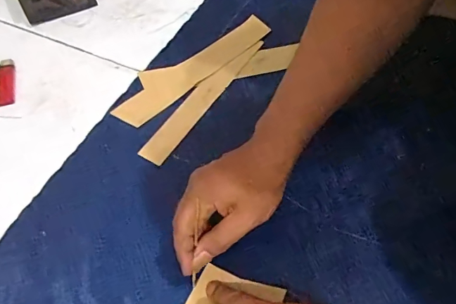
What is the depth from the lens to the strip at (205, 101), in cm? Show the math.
Edge pixels: (260, 39), (150, 163)
Real size across the view ~ 22.0 cm
Apparent size = sqrt((260 - 150)**2 + (163 - 39)**2) = 166 px
Focal length ~ 420 px
Depth = focal length * real size / apparent size = 420 * 22.0 / 166 = 55.7 cm
